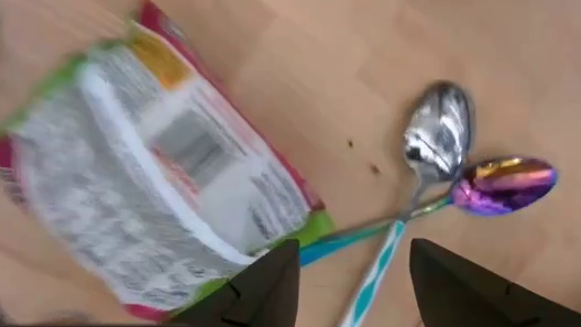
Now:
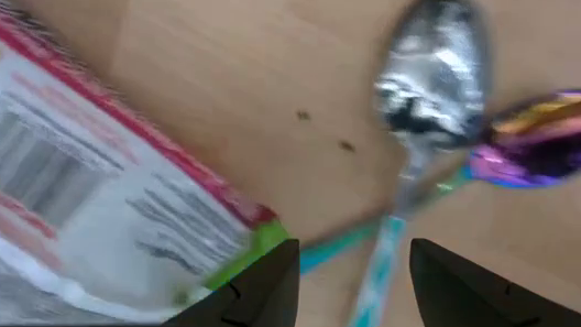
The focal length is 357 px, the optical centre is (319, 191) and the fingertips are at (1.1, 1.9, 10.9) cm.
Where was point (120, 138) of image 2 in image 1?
[250, 136]
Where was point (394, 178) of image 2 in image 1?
[402, 195]
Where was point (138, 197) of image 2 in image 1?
[257, 176]
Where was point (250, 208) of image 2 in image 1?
[315, 198]
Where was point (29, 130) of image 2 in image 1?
[198, 121]
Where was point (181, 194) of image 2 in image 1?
[281, 179]
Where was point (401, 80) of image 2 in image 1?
[417, 133]
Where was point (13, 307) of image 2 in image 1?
[157, 236]
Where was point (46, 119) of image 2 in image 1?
[210, 117]
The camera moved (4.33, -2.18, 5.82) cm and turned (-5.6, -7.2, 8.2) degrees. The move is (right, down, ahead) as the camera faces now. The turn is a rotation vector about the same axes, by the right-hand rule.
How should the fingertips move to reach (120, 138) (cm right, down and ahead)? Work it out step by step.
In image 1: (250, 136)
Lens distortion: small
Corrected for the turn = (250, 136) rotated by (5.6, 7.2, -8.2) degrees = (285, 108)
Shift in x = 285 - 120 = 165 px
Pixels from centre = 285 - 319 = -34 px
Depth = (focal length · move right - pixels from centre · move ahead) / shift = (357 · 4.33 - (-34) · 5.82) / 165 = (1545.81 - (-197.88)) / 165 = 1743.69 / 165 = 10.6 cm
Right of the camera = (x - centre x) · depth / focal length = (120 - 319) · 10.6 / 357 = -5.9 cm
Down from the camera = (y - centre y) · depth / focal length = (138 - 191) · 10.6 / 357 = -1.6 cm
From the fingertips = (right, down, depth) - fingertips = (-5.9, -1.6, 10.6) - (1.1, 1.9, 10.9) = (-7.0, -3.5, -0.3) cm
Between the fingers? no
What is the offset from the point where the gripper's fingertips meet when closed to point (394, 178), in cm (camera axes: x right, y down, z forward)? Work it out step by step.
In image 1: (402, 195)
Lens distortion: small
Corrected for the turn = (402, 195) rotated by (5.6, 7.2, -8.2) degrees = (449, 144)
Shift in x = 449 - 394 = 55 px
Pixels from centre = 449 - 319 = 130 px
Depth = (focal length · move right - pixels from centre · move ahead) / shift = (357 · 4.33 - 130 · 5.82) / 55 = (1545.81 - 756.6) / 55 = 789.21 / 55 = 14.3 cm
Right of the camera = (x - centre x) · depth / focal length = (394 - 319) · 14.3 / 357 = 3.0 cm
Down from the camera = (y - centre y) · depth / focal length = (178 - 191) · 14.3 / 357 = -0.5 cm
From the fingertips = (right, down, depth) - fingertips = (3.0, -0.5, 14.3) - (1.1, 1.9, 10.9) = (1.9, -2.4, 3.4) cm
Between the fingers? no
